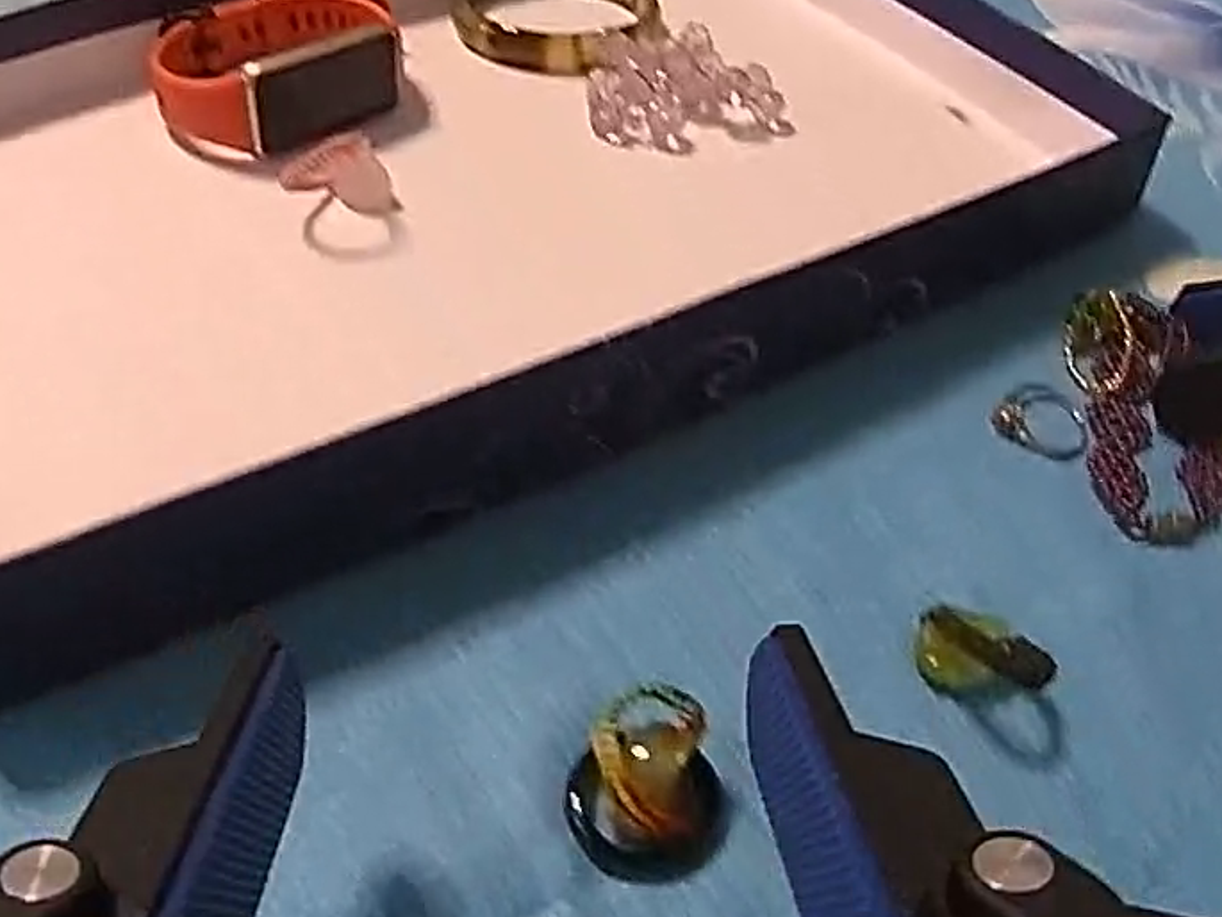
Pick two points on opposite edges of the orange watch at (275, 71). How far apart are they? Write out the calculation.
True span ≈ 6.2 cm
Edge pixels: (159, 108), (398, 34)
Span in pixels = √((398 - 159)² + (108 - 34)²) = 250 px
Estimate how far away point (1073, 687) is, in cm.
16.2
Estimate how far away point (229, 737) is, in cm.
9.6
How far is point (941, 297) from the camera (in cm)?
22.6
